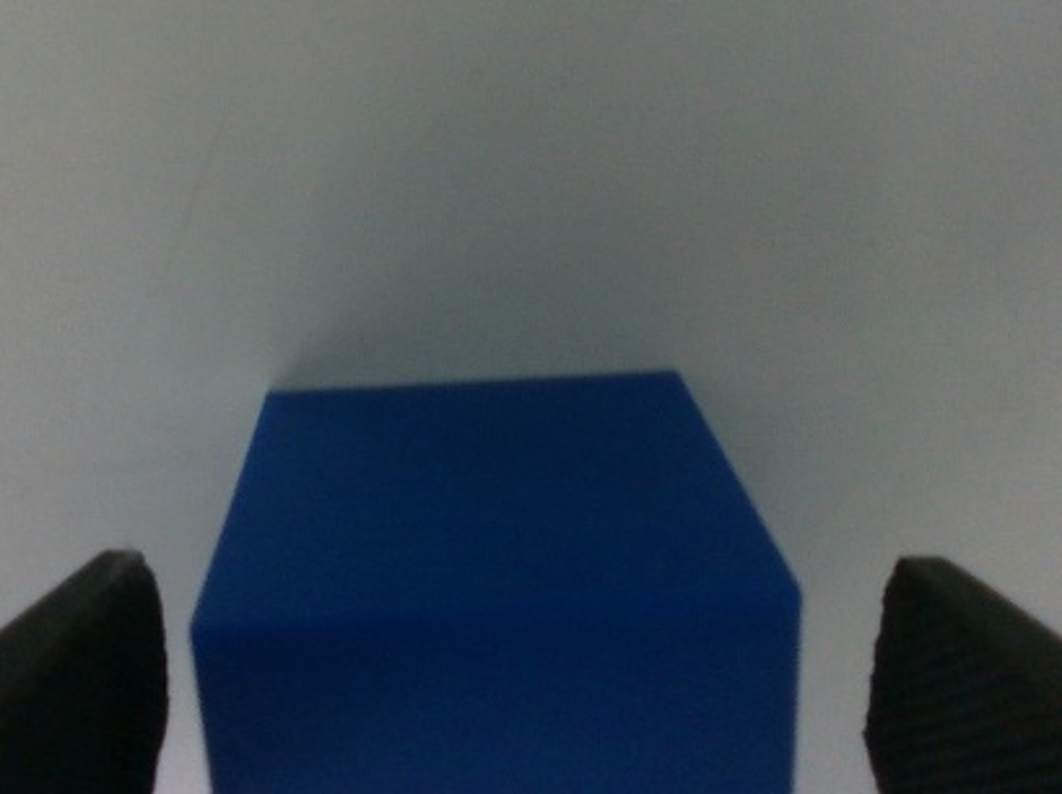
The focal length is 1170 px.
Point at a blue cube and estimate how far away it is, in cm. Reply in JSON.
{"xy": [497, 613], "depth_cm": 9.5}
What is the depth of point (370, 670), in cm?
9.5
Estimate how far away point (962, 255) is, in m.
0.141
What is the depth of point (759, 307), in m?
0.142
